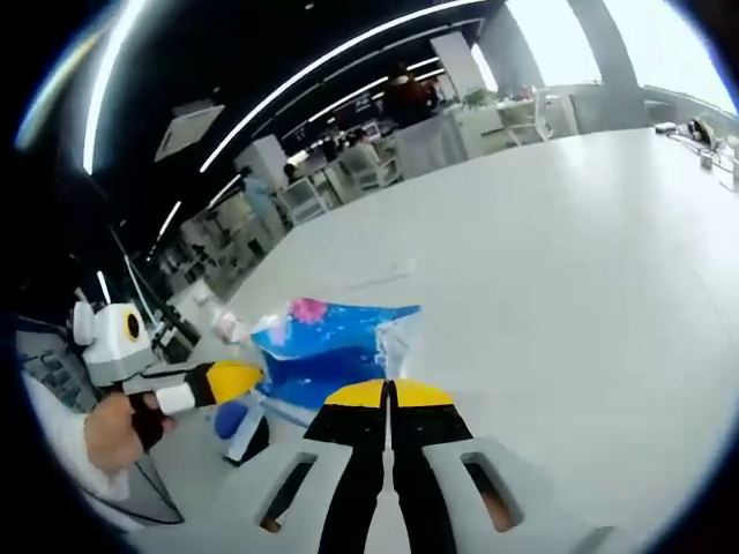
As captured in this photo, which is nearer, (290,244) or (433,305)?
(433,305)

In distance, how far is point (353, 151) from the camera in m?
2.55

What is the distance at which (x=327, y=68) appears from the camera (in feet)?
12.05

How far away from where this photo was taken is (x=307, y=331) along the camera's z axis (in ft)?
0.59

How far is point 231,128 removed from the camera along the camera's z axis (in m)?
3.52

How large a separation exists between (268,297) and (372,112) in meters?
3.18

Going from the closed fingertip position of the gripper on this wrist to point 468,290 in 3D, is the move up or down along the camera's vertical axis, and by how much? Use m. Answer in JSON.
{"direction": "up", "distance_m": 0.028}

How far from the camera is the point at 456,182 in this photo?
0.67m

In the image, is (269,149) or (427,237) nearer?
(427,237)

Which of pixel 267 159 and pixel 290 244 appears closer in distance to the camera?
pixel 290 244

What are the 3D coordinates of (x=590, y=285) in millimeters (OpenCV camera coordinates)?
(255, 19, 218)

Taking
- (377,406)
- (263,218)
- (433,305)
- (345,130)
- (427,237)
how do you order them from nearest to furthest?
(377,406), (433,305), (427,237), (345,130), (263,218)

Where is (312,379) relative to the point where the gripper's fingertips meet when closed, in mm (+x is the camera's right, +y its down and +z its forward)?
(-62, 24, 33)

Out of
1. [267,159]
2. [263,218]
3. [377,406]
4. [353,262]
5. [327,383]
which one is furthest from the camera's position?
[267,159]

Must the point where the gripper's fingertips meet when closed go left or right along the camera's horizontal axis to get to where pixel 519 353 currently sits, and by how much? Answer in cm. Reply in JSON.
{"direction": "right", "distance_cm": 13.0}

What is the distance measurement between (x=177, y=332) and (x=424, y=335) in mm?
2344

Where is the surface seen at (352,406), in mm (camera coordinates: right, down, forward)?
(-11, 51, 80)

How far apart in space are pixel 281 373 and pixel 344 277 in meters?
0.36

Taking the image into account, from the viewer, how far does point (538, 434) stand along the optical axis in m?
0.14

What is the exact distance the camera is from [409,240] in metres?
0.51

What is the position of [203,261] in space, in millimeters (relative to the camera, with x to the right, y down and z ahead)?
(-3811, -195, 4216)

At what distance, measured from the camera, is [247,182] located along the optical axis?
313.8 centimetres

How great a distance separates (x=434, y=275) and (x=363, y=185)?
9.044 ft

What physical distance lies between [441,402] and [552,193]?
0.51 m

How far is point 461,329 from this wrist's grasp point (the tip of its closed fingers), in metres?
0.17

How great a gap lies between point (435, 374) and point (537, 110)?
8.458ft

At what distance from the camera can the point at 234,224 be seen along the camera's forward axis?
4.49m
